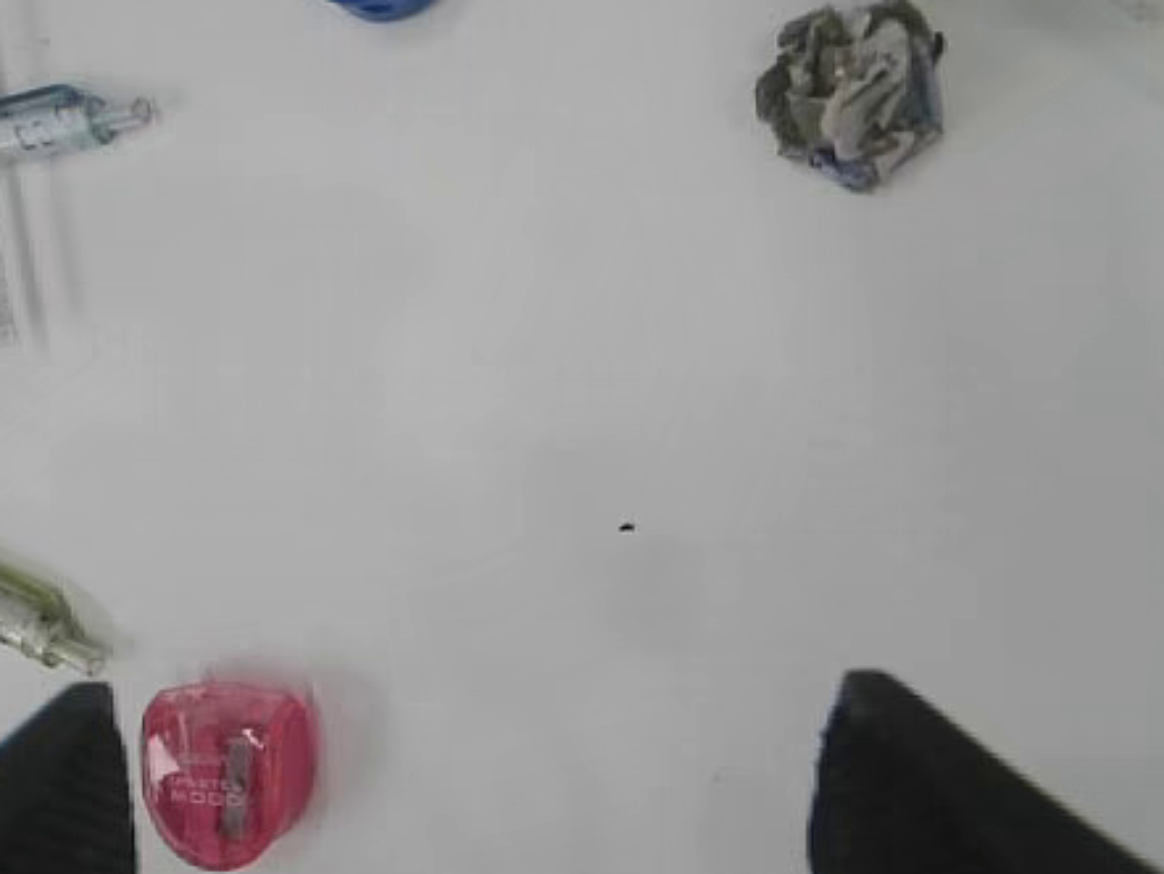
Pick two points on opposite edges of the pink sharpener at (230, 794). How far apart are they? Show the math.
Physical size: about 4.2 cm
Endpoints: (230, 680), (230, 870)
Size in the image = 870 - 680 = 190 px
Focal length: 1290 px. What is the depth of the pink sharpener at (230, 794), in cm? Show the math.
Depth = focal length * physical size / size in the image = 1290 * 4.2 / 190 = 28.5 cm
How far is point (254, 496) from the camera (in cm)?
30.3
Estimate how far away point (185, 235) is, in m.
0.301
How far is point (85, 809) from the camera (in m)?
0.105
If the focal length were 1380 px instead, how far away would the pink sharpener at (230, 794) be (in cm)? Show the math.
Depth = focal length * physical size / size in the image = 1380 * 4.2 / 190 = 30.5 cm
